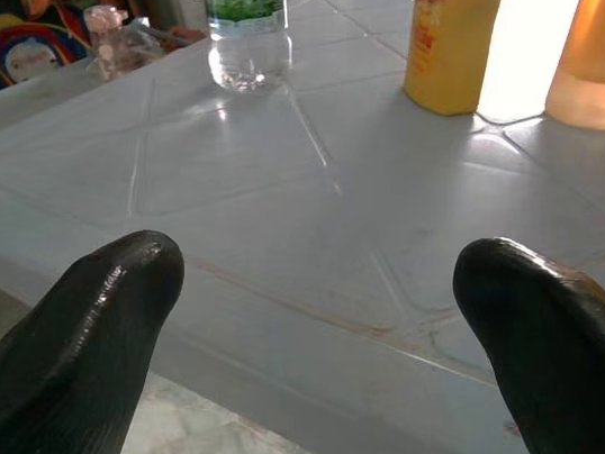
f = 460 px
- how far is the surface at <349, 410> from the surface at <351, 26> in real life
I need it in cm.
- I'd say 43.7 centimetres.
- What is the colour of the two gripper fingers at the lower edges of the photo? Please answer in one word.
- Black
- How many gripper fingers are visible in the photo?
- There are two gripper fingers visible.
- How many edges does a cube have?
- Twelve edges
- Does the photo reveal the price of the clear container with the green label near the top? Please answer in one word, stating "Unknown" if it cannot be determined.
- Unknown
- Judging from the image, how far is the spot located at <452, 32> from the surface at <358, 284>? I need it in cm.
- 18.3 centimetres or so.
